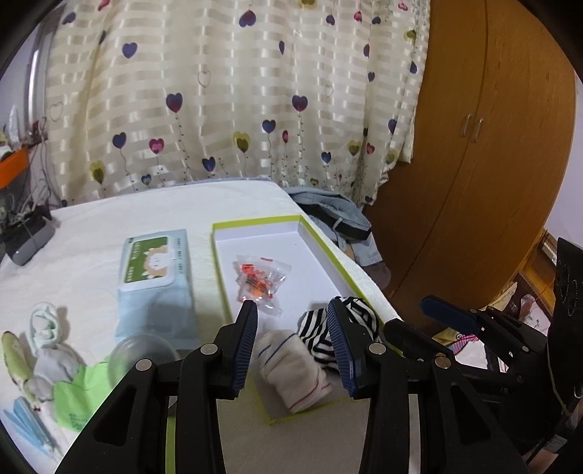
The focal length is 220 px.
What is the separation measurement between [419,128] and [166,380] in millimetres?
1056

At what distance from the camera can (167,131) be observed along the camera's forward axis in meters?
0.539

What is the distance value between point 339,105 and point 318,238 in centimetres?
64.9

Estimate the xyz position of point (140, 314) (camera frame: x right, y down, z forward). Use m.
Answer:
(-0.139, 0.061, 0.167)

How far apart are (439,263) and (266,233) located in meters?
0.795

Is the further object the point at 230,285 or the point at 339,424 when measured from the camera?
the point at 230,285

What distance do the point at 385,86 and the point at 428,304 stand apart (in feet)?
2.896

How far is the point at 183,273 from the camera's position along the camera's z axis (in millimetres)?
206

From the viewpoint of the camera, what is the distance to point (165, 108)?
0.496 metres

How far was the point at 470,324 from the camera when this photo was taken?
0.128m

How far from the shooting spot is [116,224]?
336 millimetres

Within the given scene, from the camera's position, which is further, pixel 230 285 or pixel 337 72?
pixel 337 72

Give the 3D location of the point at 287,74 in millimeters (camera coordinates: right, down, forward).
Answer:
(-11, -579, 588)

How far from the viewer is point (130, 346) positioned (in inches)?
5.46

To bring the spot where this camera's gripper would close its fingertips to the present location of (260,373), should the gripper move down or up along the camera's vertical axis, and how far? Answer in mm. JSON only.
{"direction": "down", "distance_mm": 76}

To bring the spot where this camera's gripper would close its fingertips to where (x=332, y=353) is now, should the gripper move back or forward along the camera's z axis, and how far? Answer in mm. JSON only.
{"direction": "forward", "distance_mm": 74}

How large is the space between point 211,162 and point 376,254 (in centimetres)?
64.8

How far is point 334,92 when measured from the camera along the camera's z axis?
0.666m

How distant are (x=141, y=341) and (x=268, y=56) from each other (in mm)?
727

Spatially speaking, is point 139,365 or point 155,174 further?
point 155,174

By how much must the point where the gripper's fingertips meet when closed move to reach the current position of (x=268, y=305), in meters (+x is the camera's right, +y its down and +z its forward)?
(-0.027, 0.036, 0.136)

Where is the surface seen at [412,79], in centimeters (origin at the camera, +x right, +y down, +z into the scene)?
(48.9, -67.7, 61.6)

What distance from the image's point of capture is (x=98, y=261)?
26.2 centimetres

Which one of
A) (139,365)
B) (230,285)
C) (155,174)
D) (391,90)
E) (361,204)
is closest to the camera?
(139,365)

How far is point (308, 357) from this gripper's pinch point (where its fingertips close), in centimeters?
7.8

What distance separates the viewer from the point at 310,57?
564 mm

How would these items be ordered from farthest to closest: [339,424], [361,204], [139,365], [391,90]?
[361,204] → [391,90] → [339,424] → [139,365]
